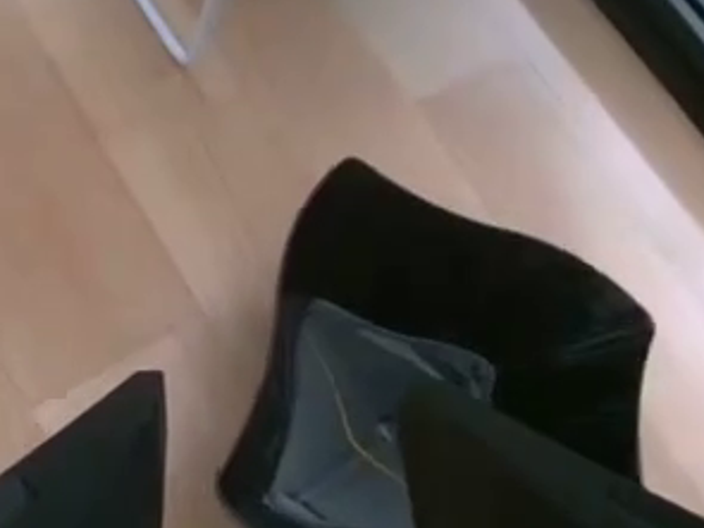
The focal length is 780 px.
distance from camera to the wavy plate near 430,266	18.4 cm
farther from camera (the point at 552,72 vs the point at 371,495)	The point at 552,72
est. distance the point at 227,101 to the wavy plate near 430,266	7.5 cm
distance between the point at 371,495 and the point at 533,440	8.7 cm
